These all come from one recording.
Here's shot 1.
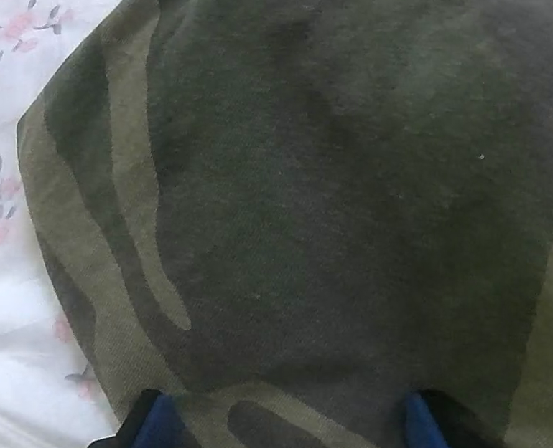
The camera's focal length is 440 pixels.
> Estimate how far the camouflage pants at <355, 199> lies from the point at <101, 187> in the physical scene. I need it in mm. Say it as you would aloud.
Eighty-eight millimetres
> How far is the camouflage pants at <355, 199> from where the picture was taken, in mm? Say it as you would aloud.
One hundred sixteen millimetres
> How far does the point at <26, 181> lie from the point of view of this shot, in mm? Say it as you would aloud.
One hundred sixty-three millimetres
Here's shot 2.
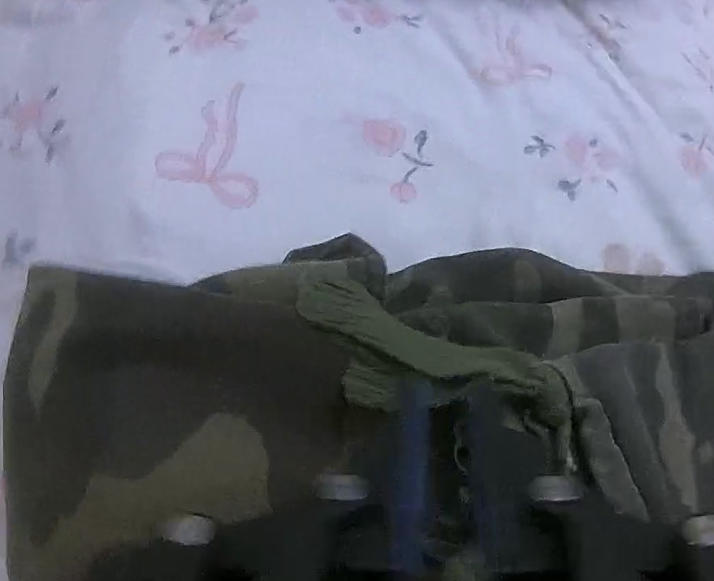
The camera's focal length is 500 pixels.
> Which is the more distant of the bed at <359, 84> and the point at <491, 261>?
The bed at <359, 84>
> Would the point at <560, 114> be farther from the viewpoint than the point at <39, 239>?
Yes
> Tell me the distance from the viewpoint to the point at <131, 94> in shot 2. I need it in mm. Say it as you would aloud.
Two hundred fifteen millimetres
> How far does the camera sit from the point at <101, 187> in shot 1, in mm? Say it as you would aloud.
One hundred forty-six millimetres
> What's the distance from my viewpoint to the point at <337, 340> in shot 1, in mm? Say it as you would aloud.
One hundred eleven millimetres
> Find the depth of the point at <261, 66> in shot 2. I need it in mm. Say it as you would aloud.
Two hundred twenty-nine millimetres
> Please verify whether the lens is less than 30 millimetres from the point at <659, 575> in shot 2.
No
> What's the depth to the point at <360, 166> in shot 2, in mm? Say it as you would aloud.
Two hundred nineteen millimetres
